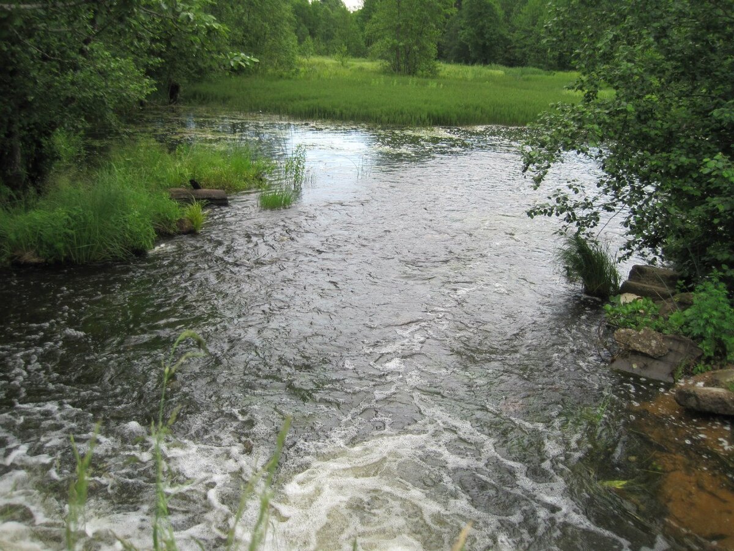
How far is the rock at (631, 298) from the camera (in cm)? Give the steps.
Edge pixels: (619, 302), (641, 297)
Real size: about 28.5 cm
Apparent size = sqrt((641 - 619)^2 + (302 - 297)^2) = 23 px
Focal length: about 580 px
Depth = focal length * real size / apparent size = 580 * 28.5 / 23 = 718.7 cm
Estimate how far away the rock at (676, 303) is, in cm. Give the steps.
Edge pixels: (659, 310), (693, 296)
Real size: about 42.9 cm
Apparent size = sqrt((693 - 659)^2 + (310 - 296)^2) = 37 px
Depth = focal length * real size / apparent size = 580 * 42.9 / 37 = 672.5 cm
